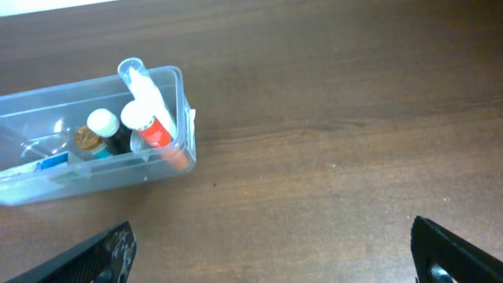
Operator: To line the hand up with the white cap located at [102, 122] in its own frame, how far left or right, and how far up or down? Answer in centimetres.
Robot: 19.0 left, 4.3 down
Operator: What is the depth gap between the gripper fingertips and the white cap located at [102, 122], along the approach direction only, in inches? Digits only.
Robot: 8.7
